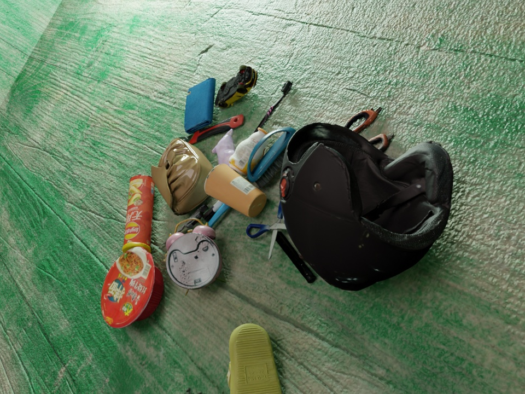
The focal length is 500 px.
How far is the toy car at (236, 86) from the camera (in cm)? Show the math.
Edges: (217, 106), (254, 69)
Real span ≈ 13.0 cm
Apparent span = √((254 − 217)² + (106 − 69)²) = 52 px
Distance = focal length × real span ÷ apparent span = 500 × 13.0 ÷ 52 = 125.0 cm
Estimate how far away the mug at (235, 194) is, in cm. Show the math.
Edges: (208, 174), (265, 205)
Real span ≈ 13.8 cm
Apparent span = √((265 − 208)² + (205 − 174)²) = 65 px
Distance = focal length × real span ÷ apparent span = 500 × 13.8 ÷ 65 = 106.2 cm
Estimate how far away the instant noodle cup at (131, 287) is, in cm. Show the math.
Edges: (131, 248), (131, 324)
Real span ≈ 17.9 cm
Apparent span = 324 − 248 = 76 px
Distance = focal length × real span ÷ apparent span = 500 × 17.9 ÷ 76 = 117.8 cm
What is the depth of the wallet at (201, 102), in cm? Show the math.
Edges: (213, 77), (188, 133)
Real span ≈ 16.3 cm
Apparent span = √((213 − 188)² + (133 − 77)²) = 61 px
Distance = focal length × real span ÷ apparent span = 500 × 16.3 ÷ 61 = 133.6 cm
